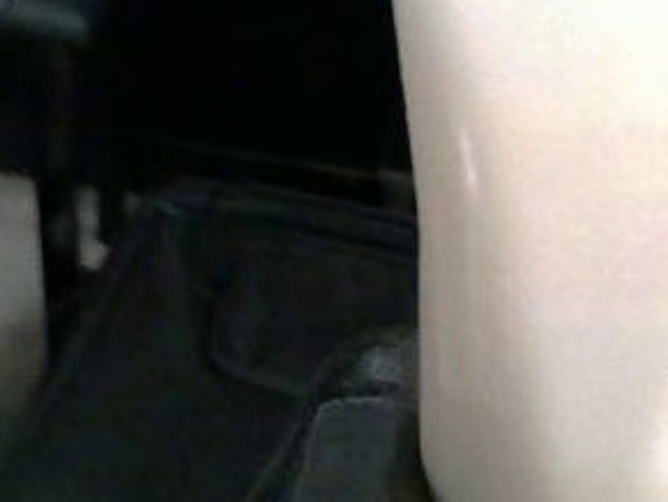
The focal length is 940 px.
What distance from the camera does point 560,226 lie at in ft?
0.179

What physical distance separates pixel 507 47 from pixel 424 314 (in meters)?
0.018

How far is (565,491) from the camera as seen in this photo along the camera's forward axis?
0.059m

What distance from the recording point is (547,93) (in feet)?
0.178

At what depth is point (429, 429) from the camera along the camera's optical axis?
0.207ft

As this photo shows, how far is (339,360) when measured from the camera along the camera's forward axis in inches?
2.88

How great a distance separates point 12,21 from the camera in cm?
61.0

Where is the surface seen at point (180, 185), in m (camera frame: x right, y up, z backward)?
(-0.138, 0.061, -0.873)

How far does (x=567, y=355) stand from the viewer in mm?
56

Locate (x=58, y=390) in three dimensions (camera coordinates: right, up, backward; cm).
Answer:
(-19.6, -10.0, -67.3)

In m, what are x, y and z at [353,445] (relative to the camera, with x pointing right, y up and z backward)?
(0.002, -0.013, -0.063)

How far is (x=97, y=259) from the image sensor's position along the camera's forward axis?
33.37 inches

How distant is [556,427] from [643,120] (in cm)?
1.9

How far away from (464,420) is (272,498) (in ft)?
0.045

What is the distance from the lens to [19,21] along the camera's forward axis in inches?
24.07
